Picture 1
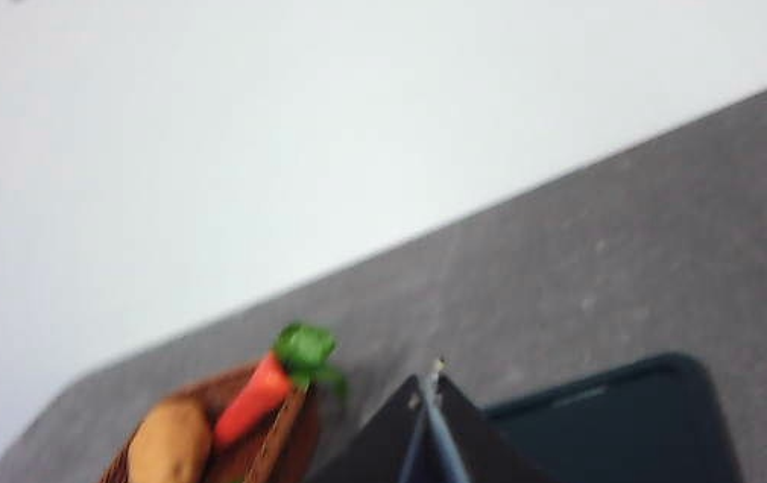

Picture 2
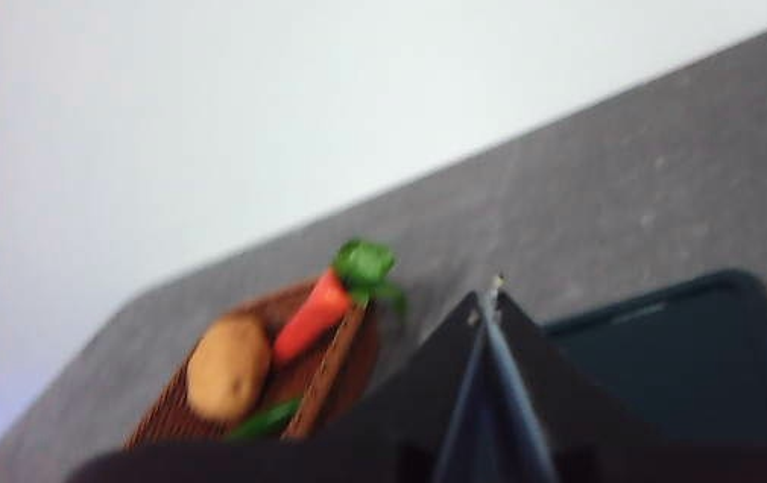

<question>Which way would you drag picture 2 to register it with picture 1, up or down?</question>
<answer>down</answer>
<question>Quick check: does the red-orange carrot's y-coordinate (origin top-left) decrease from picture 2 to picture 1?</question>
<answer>no</answer>
